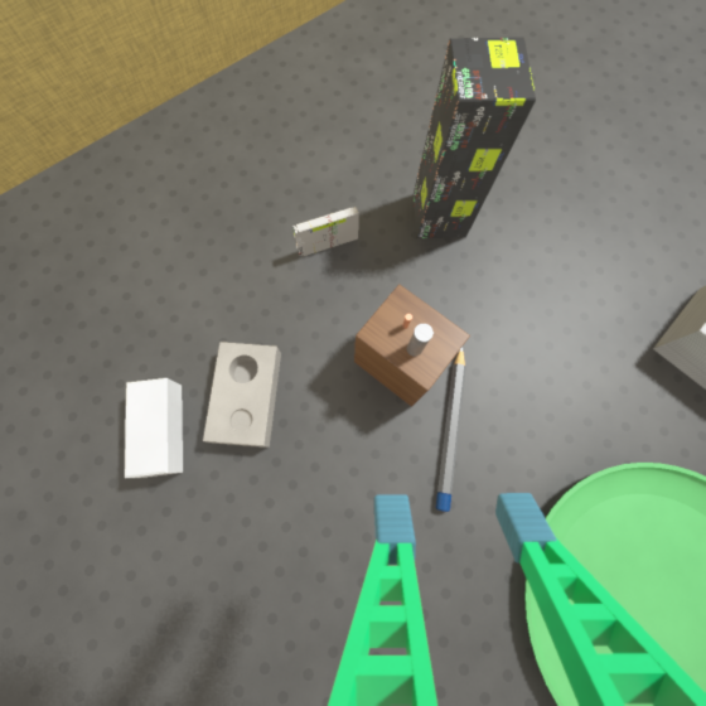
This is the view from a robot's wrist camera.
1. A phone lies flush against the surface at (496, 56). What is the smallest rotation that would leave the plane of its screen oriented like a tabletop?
0°.
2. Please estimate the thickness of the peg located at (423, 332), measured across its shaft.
11 millimetres.
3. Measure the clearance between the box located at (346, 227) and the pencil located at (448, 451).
135 millimetres.
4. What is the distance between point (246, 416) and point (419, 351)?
144 millimetres.
